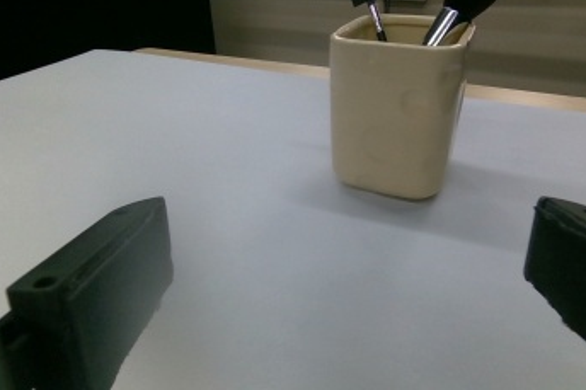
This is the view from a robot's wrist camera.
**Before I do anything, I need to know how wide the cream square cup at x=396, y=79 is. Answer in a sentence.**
To fit around the cream square cup at x=396, y=79, the fingers should spread 8.0cm.

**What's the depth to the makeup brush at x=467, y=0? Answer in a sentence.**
The distance between the lens and the makeup brush at x=467, y=0 is 22.9cm.

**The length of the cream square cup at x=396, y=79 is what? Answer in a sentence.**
Based on the photo, the length of the cream square cup at x=396, y=79 is estimated at 13.0cm.

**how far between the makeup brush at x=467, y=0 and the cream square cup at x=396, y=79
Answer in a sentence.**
Going straight from the makeup brush at x=467, y=0 to the cream square cup at x=396, y=79 covers 7.4cm.

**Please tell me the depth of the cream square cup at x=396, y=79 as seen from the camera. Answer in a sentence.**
The estimated depth of the cream square cup at x=396, y=79 from the camera is 21.4cm.

